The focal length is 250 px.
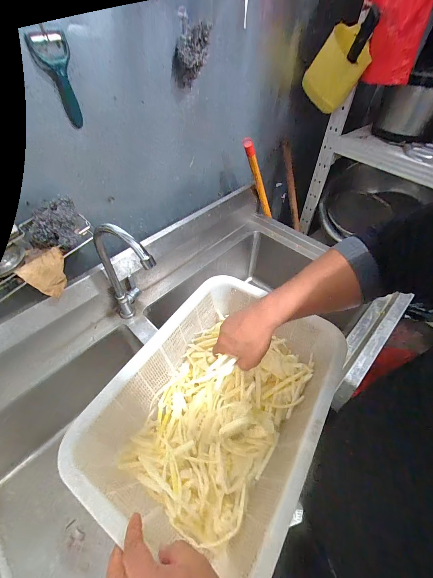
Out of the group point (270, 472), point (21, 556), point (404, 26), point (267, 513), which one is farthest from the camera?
point (404, 26)

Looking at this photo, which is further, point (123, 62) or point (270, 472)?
point (123, 62)

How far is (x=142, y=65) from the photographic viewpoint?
49.7 cm

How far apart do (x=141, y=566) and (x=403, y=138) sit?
1129 mm

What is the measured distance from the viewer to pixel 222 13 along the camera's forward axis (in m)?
0.552

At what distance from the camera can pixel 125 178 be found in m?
0.635

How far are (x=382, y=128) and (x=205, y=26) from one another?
609mm

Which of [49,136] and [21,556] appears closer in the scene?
[49,136]

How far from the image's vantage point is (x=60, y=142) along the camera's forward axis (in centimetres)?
50.6

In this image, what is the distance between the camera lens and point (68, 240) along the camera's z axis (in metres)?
0.492

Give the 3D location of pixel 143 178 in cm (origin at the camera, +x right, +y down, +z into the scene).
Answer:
(-19.5, -29.6, 66.9)

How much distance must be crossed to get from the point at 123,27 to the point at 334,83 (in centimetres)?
58.5

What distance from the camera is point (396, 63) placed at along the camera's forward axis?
66.6cm

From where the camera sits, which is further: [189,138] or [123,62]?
[189,138]

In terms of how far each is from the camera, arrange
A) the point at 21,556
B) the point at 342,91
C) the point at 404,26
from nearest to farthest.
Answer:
1. the point at 21,556
2. the point at 404,26
3. the point at 342,91

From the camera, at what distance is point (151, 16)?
45.6 cm

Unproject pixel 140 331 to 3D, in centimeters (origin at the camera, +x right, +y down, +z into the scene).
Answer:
(-19.6, 10.8, 64.6)

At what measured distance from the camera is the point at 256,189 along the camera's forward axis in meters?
0.839

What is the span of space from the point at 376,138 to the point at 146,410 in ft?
3.275

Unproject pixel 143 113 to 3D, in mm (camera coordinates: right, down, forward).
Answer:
(-166, -398, 568)

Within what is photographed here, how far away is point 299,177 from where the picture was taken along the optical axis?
996 millimetres

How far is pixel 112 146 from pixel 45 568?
37.38 inches

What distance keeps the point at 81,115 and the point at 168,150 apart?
0.737 feet
